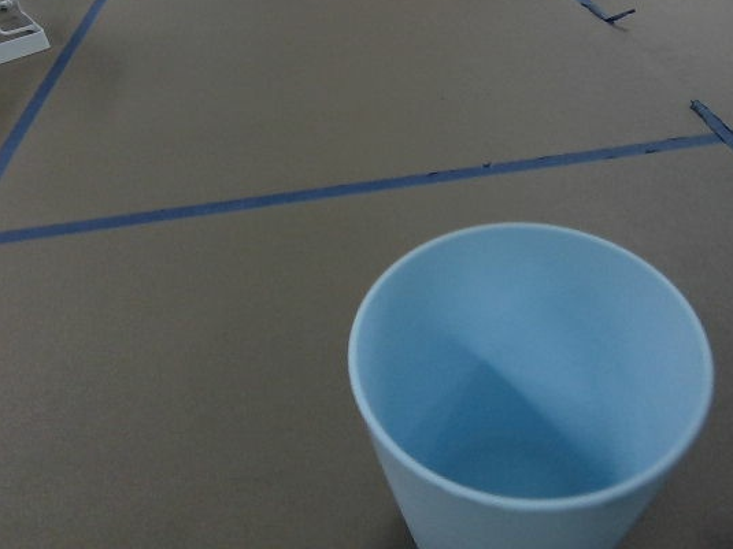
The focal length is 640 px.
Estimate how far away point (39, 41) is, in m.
0.479
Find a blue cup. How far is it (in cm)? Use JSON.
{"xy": [530, 385], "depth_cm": 18.8}
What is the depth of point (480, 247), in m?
0.166
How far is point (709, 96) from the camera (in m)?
0.382
